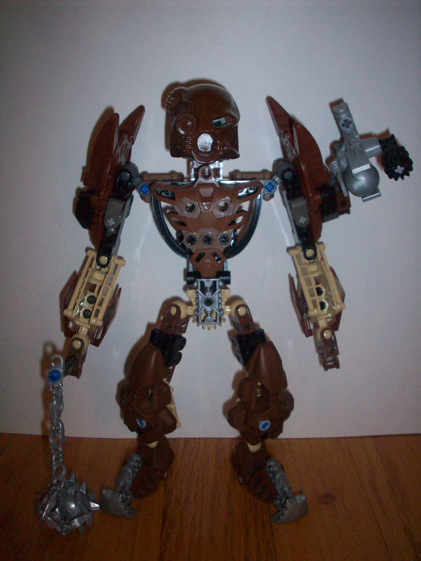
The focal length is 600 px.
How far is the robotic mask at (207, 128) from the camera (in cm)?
27.4
